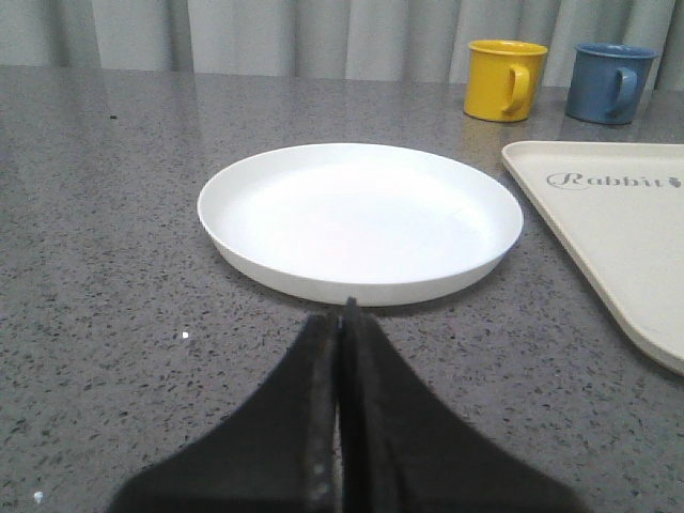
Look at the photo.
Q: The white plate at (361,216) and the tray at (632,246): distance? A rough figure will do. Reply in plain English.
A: approx 156 millimeters
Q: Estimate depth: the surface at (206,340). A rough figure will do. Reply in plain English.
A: Looks like 220 millimeters.
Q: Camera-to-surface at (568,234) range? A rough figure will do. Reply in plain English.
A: It's 290 millimeters away.
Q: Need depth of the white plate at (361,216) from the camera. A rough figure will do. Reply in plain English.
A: 331 millimeters.
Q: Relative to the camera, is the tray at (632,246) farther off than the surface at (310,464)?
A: yes
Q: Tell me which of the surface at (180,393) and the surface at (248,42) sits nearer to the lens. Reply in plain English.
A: The closer one is the surface at (180,393).
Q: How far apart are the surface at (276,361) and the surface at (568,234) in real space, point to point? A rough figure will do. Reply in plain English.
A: Straight line: 178 millimeters.
